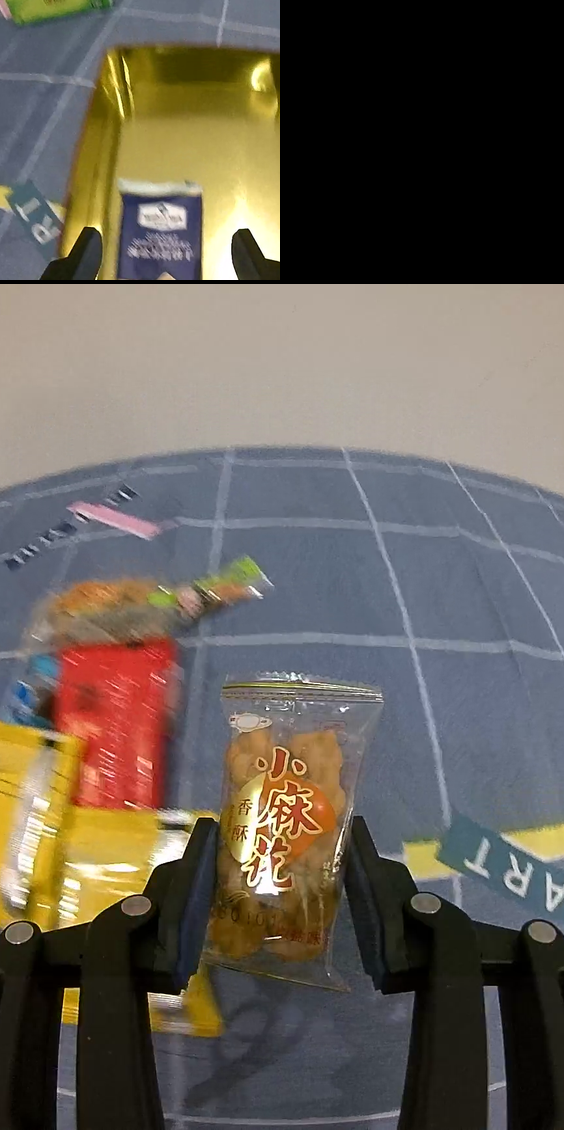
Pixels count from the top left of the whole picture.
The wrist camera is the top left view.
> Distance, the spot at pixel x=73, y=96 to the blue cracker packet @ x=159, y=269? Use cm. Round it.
17cm
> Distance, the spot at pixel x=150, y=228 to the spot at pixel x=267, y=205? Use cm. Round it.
9cm
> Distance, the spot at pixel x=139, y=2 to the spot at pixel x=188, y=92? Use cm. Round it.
17cm
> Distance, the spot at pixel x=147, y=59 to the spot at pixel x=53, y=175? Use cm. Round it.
12cm
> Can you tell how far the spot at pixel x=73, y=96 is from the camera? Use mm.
267mm
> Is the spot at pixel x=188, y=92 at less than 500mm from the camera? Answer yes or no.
yes
